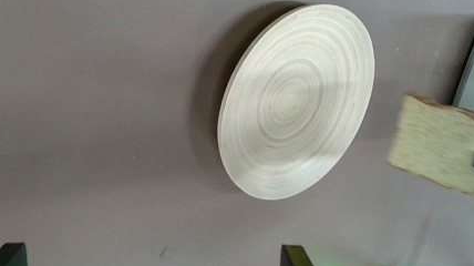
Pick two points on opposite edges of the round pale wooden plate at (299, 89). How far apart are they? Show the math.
Real size ≈ 29.5 cm
Edges: (249, 194), (342, 7)
Size in pixels = √((342 - 249)² + (194 - 7)²) = 209 px
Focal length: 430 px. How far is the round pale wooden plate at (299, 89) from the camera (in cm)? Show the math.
Distance from the camera = focal length × real size / size in pixels = 430 × 29.5 / 209 = 60.7 cm
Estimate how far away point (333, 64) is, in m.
0.65
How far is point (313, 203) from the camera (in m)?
0.80
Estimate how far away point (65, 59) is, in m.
0.46
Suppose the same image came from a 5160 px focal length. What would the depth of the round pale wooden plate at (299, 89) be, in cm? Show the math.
Distance from the camera = focal length × real size / size in pixels = 5160 × 29.5 / 209 = 728.3 cm
